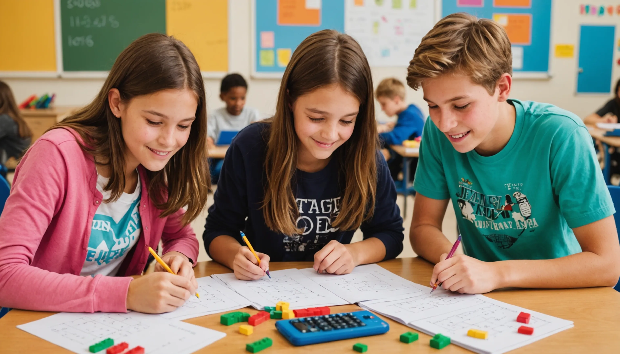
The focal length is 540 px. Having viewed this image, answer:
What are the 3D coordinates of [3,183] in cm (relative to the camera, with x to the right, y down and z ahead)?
(-86, 2, 153)

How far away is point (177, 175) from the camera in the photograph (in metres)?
1.39

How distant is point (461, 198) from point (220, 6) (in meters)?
4.52

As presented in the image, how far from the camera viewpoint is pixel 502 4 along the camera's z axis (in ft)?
18.7

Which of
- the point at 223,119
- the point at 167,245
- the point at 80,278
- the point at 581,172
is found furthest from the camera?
the point at 223,119

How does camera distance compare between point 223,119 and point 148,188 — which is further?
point 223,119

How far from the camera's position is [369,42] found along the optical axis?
5.66 m

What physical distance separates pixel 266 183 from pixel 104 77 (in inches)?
177

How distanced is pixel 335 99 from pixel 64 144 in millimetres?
605

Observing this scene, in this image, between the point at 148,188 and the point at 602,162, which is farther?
the point at 602,162

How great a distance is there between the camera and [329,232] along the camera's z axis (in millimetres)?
1465

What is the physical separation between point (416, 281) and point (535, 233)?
1.15 feet

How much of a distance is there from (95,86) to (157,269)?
4.73m

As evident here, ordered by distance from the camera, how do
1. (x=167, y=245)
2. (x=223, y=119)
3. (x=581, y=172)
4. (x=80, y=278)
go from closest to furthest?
(x=80, y=278), (x=581, y=172), (x=167, y=245), (x=223, y=119)

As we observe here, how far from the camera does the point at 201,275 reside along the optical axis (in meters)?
1.25

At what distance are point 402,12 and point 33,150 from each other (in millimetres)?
5026

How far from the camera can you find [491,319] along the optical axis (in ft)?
3.23

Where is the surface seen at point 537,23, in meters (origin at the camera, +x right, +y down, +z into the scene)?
(2.42, -1.63, 5.76)

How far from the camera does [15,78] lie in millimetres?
5297

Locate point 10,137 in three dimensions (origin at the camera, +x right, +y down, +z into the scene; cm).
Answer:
(-241, -32, 437)

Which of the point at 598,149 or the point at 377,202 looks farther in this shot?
the point at 598,149

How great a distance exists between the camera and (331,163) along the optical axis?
1478 mm

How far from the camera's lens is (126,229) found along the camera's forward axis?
1.30m
